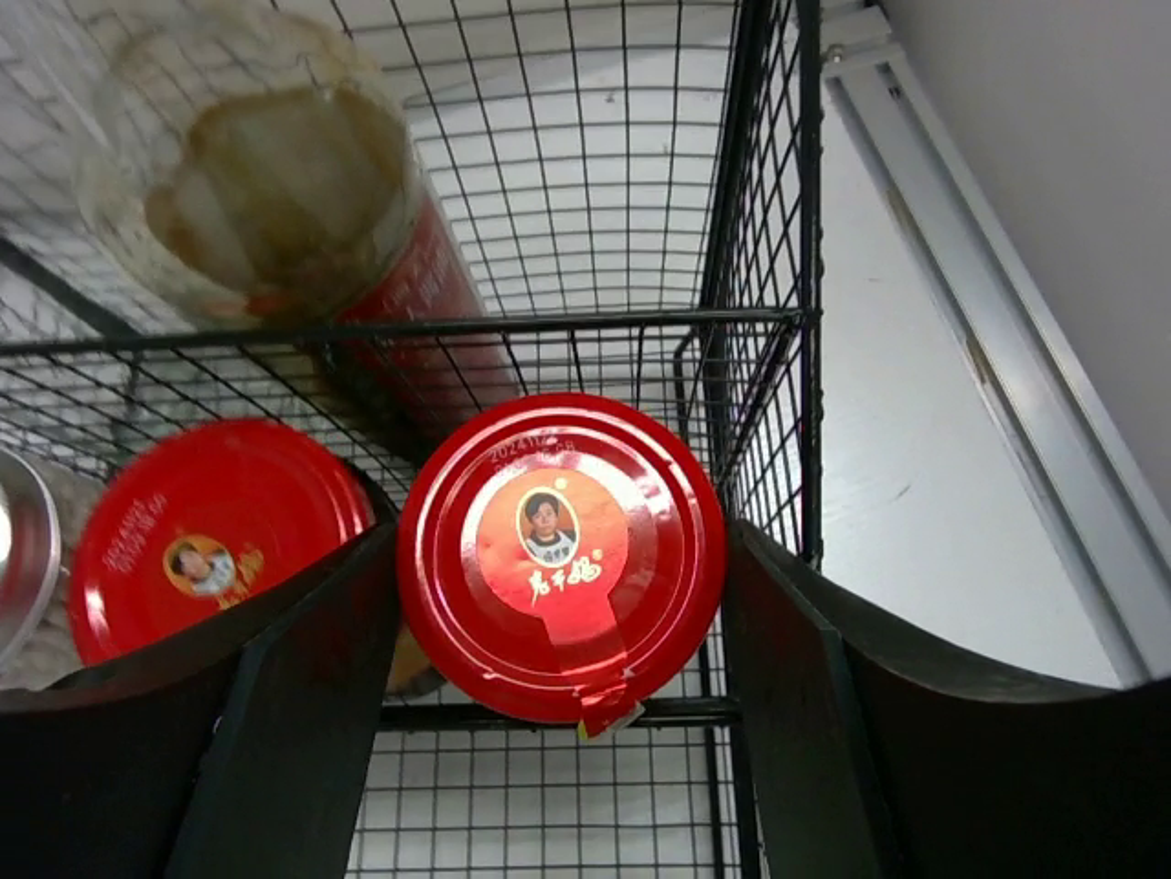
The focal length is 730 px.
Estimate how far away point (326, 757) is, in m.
0.102
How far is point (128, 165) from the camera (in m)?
0.125
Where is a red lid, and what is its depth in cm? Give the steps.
Position in the image: (562, 526)
Endpoints: (445, 674), (679, 439)
Apparent span = sqrt((679 - 445)^2 + (674 - 439)^2) = 332 px
True span ≈ 6.0 cm
Depth = focal length * true span / apparent span = 730 * 6.0 / 332 = 13.2 cm
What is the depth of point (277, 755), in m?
0.086
